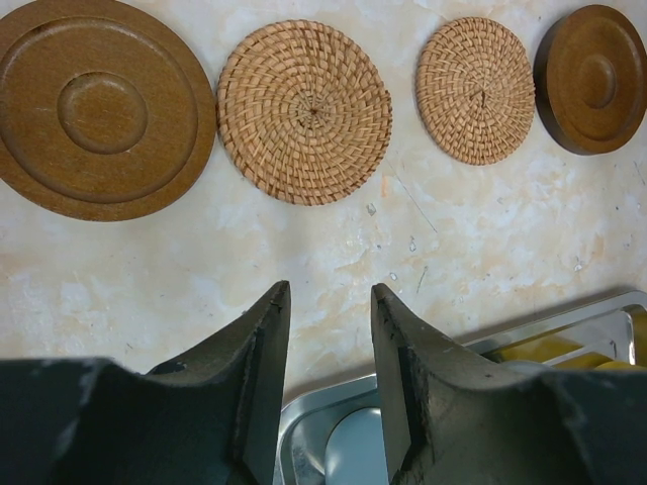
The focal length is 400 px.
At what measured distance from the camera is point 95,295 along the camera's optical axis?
0.207 m

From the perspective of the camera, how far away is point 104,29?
0.192 meters

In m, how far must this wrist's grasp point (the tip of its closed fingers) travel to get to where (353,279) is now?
0.105

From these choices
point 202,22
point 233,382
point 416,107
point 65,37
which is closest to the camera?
point 233,382

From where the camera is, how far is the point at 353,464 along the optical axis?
23.5 cm

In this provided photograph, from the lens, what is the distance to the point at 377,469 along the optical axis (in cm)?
22.9

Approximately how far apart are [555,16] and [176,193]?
30.1cm

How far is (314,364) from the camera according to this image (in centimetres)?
24.9

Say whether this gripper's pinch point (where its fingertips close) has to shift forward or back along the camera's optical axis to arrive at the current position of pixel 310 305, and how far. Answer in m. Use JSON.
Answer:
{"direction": "forward", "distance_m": 0.096}

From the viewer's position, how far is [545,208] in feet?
0.987

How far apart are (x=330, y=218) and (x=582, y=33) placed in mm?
236

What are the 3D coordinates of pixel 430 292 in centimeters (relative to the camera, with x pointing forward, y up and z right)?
(27.2, -3.4, 7.0)

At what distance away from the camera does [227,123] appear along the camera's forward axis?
21.9 cm

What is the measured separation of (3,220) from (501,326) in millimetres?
316

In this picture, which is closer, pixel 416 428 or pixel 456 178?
pixel 416 428

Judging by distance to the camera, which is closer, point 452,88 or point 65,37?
point 65,37

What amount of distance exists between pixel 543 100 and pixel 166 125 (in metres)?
0.258

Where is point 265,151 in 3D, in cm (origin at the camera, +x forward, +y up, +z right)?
(22.5, 5.2, -3.6)

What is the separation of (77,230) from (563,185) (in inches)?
13.06

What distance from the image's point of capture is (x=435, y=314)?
0.274 metres

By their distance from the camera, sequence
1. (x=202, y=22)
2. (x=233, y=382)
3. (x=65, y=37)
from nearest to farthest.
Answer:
(x=233, y=382) → (x=65, y=37) → (x=202, y=22)

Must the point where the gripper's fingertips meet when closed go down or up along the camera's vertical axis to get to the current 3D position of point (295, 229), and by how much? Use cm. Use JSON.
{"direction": "up", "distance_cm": 2.7}

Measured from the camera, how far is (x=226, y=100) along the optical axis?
217 mm

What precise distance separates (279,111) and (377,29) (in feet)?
0.283

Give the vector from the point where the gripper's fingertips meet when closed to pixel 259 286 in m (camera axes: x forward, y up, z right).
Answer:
(0.085, -0.007, -0.042)

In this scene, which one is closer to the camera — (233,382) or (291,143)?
(233,382)

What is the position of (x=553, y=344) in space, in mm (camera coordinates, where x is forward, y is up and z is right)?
(310, -80, 178)
